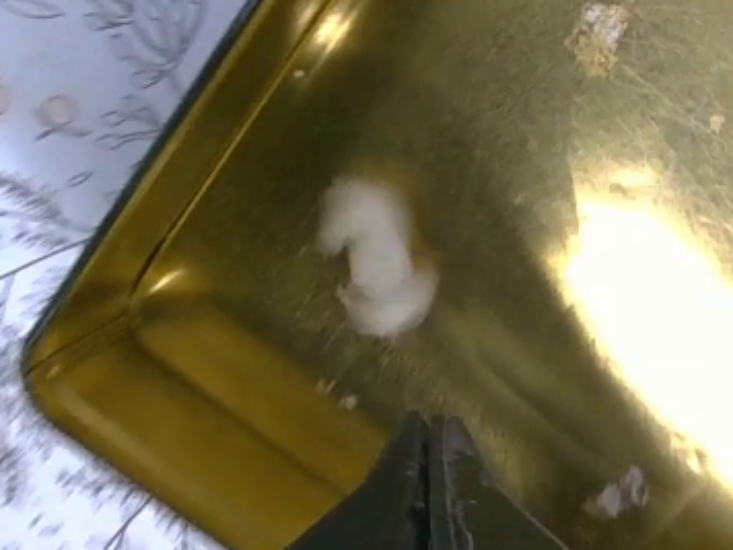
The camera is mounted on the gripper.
(1) Could you estimate how far point (x=441, y=192) is from the camera? Use inches.
Solution: 7.9 inches
(2) Give the depth of point (x=470, y=330) relative to the camera. Use inches.
Solution: 8.1 inches
(3) Is the camera closer to point (x=353, y=126) than to point (x=159, y=540)? True or false?
Solution: true
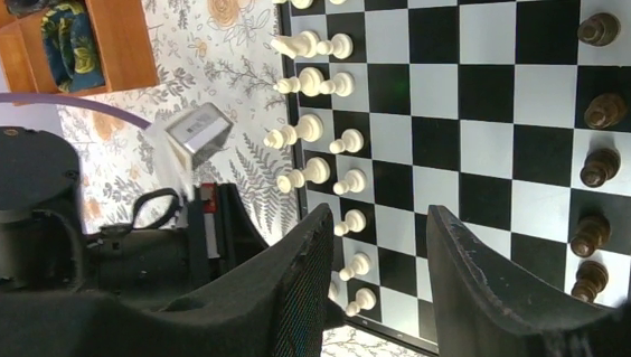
(4) Could you estimate how far point (x=139, y=174) is from the camera? Use inches.
Solution: 22.9 inches
(5) Give the depth of point (x=629, y=280) relative to the camera. Use inches.
Solution: 8.9 inches
(6) Is the camera closer to point (x=185, y=50) than to point (x=43, y=256)? True or false?
Solution: false
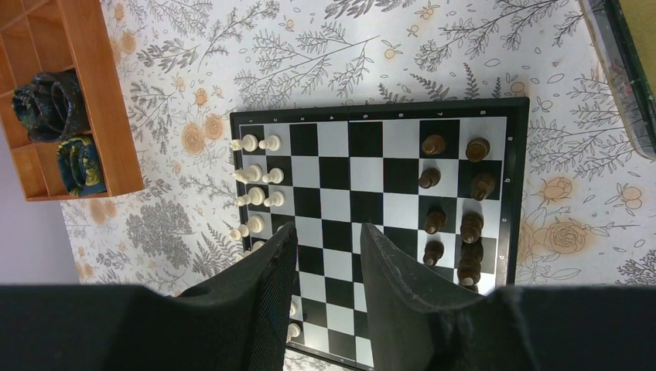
(7) Could you estimate how far point (x=213, y=223) is from the camera? Use inches.
Solution: 17.1 inches
(8) Give the depth of point (x=496, y=174) relative to the camera. Use inches.
Solution: 10.1 inches
(9) Is the camera closer to point (x=278, y=133) than to point (x=538, y=66)? True or false?
Solution: false
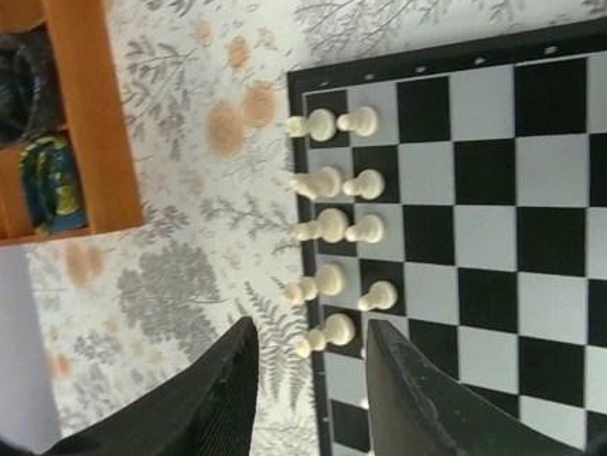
(10) Could you estimate how far point (x=122, y=418) is from the camera? Use inches.
Solution: 3.3 inches
(11) Give the depth of point (x=399, y=278) relative to the camera. Use inches.
Solution: 13.2 inches
(12) Is the camera closer to point (x=67, y=244) than to point (x=395, y=105)? True or false?
Solution: false
